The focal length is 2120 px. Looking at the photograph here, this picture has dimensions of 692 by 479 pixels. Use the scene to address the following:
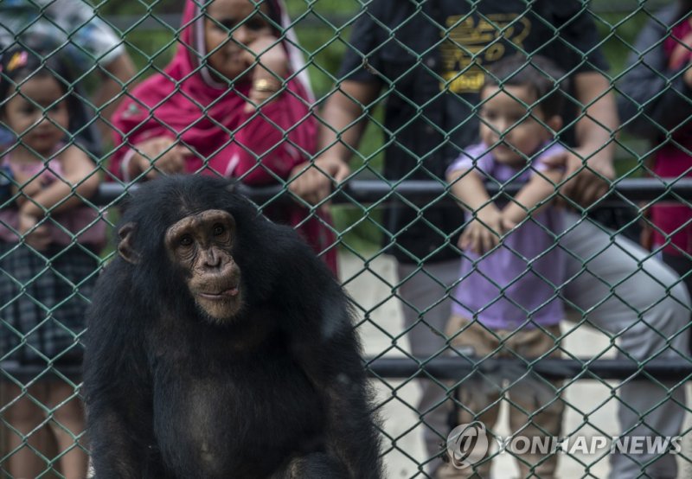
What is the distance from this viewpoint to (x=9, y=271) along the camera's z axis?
7.91 meters

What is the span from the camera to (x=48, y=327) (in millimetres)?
7934

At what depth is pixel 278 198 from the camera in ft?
23.7

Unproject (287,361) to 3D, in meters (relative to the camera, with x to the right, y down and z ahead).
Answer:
(-0.18, 0.38, 6.53)

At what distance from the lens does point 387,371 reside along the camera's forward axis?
23.9 feet

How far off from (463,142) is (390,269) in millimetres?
8445

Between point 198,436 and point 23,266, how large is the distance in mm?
1798

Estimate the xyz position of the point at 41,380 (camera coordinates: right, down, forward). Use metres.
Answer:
(-1.14, 0.53, 7.91)

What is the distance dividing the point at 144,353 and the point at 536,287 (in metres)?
1.90

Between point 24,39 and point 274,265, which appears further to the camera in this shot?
point 24,39

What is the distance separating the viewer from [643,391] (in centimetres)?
768

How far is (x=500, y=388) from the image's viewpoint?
263 inches

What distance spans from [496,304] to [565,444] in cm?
103

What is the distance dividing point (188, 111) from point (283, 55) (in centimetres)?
75

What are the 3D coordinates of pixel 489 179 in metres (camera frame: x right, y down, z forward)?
(0.52, -0.22, 7.74)

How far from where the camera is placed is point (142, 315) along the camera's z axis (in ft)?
21.0

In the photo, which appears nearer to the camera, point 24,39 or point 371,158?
point 371,158

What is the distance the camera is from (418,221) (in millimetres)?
8289

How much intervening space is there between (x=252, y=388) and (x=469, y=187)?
1.33 meters

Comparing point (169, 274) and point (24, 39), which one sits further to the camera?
point (24, 39)

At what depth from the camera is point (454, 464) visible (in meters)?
7.05
